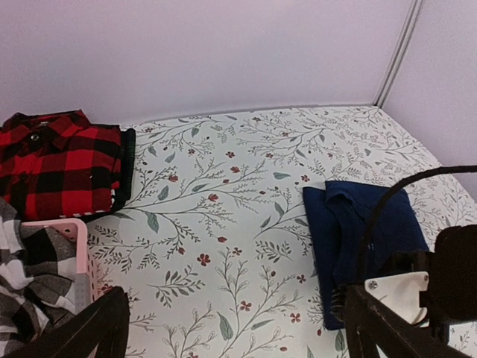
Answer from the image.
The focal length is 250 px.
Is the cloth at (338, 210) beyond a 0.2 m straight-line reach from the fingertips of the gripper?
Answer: Yes.
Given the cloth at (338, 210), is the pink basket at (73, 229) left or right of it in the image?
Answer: Left.
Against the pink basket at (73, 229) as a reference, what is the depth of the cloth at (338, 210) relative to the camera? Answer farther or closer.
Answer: Farther.
